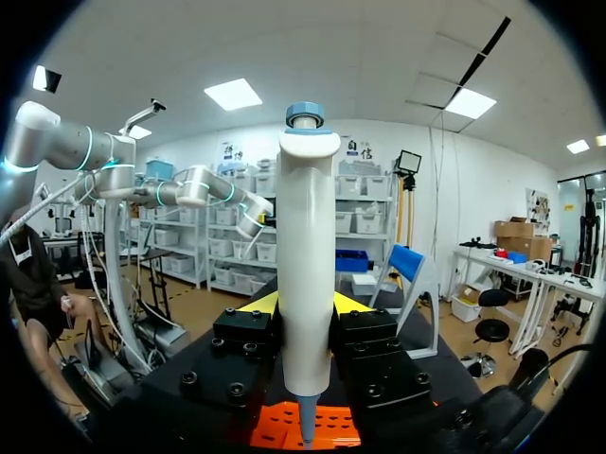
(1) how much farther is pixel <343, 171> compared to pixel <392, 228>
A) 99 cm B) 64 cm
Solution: B
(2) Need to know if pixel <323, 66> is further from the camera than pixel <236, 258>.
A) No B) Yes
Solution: A
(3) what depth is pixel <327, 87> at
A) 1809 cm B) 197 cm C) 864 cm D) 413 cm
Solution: B
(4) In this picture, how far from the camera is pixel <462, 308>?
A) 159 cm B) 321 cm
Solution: A
